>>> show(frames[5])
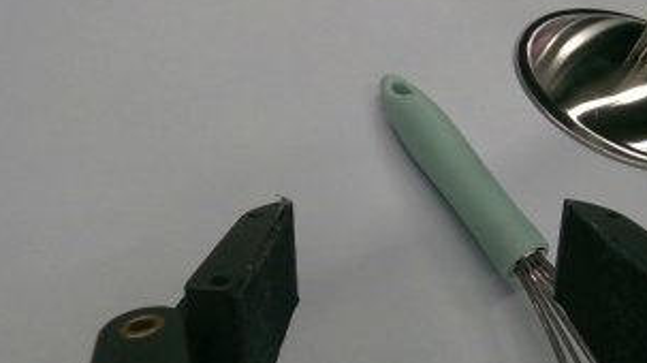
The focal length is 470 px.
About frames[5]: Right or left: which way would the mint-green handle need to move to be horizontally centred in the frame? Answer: left
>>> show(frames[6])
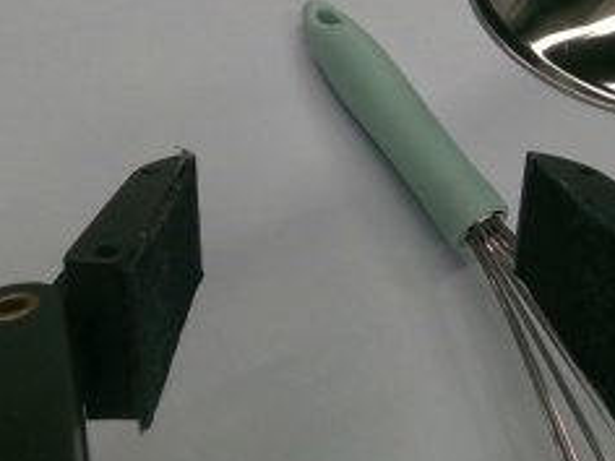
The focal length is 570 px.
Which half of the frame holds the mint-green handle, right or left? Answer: right
